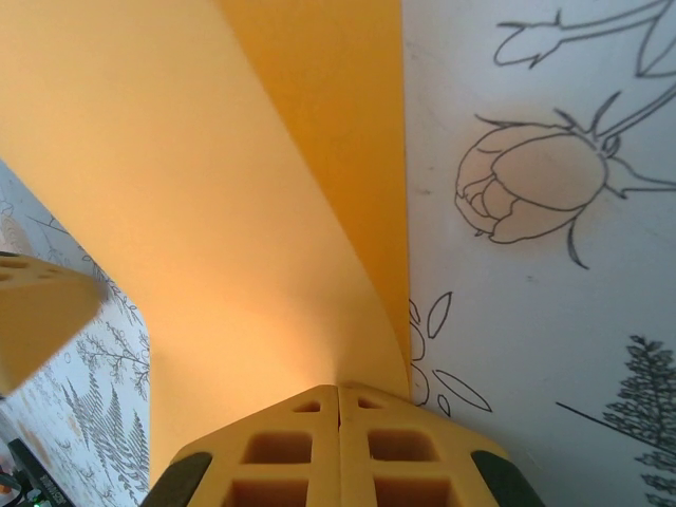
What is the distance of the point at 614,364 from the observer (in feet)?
0.184

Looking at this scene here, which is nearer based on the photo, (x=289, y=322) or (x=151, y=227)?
(x=289, y=322)

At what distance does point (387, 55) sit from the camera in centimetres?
6.0

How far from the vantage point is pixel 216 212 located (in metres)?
0.096

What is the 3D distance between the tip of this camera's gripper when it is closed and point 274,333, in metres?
0.023

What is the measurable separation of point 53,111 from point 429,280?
129 mm

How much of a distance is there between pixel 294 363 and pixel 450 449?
4.4cm

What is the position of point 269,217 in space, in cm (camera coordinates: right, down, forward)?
(-1.4, -0.7, 8.6)

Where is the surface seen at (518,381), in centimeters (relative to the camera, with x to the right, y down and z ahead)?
(2.8, 2.0, 6.6)

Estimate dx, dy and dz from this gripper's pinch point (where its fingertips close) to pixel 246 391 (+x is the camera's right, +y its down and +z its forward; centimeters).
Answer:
(-2.6, 0.4, 2.2)

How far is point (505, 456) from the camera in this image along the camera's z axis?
0.205 ft

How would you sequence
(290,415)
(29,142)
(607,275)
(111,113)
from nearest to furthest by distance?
(607,275) < (290,415) < (111,113) < (29,142)

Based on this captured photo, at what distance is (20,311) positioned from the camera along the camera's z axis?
0.127 metres

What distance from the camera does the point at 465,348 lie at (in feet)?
0.228

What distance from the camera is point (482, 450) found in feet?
0.209

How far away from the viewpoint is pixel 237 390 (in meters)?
0.118

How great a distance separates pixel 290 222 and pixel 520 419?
54 millimetres

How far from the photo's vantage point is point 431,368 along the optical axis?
0.247 feet

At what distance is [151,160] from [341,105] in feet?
0.197

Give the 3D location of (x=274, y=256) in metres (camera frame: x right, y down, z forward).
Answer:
(-0.014, 0.001, 0.089)

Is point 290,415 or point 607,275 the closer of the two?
point 607,275

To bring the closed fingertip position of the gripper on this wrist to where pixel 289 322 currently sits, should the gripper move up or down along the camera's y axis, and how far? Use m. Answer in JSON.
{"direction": "up", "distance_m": 0.018}

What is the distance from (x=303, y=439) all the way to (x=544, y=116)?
6.2 centimetres

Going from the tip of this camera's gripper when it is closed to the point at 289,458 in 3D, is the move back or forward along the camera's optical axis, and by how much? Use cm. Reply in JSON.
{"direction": "back", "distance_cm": 2.0}

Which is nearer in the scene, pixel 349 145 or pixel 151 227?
pixel 349 145

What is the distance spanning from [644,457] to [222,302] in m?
0.089

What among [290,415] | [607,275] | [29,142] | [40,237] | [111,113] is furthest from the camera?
[40,237]
